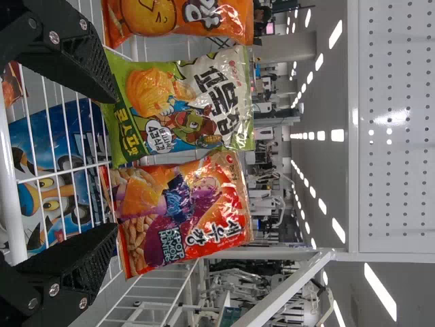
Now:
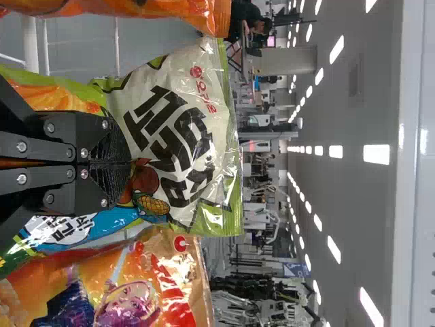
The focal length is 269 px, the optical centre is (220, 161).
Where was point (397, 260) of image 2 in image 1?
[350, 158]
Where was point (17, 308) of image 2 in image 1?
[154, 184]
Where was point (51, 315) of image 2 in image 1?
[171, 189]
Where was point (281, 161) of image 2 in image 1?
[284, 149]
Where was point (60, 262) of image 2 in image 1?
[168, 166]
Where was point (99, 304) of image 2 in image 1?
[191, 186]
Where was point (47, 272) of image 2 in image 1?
[164, 169]
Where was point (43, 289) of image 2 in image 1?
[164, 177]
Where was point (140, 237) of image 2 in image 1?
[207, 154]
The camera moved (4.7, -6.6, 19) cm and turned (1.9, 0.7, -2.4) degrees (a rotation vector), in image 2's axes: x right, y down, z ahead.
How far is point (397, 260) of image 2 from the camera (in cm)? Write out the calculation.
Match in image 1: (350, 158)
Lens distortion: small
Corrected for the turn = (350, 158) rotated by (-1.9, -0.7, 2.4) degrees = (346, 172)
Parallax in y = 172 − 260 = -88 px
Pixels from centre = 172 − 161 = 11 px
Depth = (focal length × move down − pixels from centre × move ahead) ÷ parallax = (269 × (-6.6) − 11 × 19) ÷ (-88) = (-1775.4 − 209) ÷ (-88) = -1984.4 ÷ (-88) = 22.6 cm
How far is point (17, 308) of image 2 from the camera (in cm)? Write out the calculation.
Match in image 1: (154, 184)
Lens distortion: small
Corrected for the turn = (154, 184) rotated by (-1.9, -0.7, 2.4) degrees = (149, 190)
Parallax in x = 149 − 17 = 132 px
Pixels from centre = 149 − 220 = -71 px
Depth = (focal length × move right − pixels from centre × move ahead) ÷ parallax = (269 × 4.7 − (-71) × 19) ÷ 132 = (1264.3 − (-1349)) ÷ 132 = 2613.3 ÷ 132 = 19.8 cm
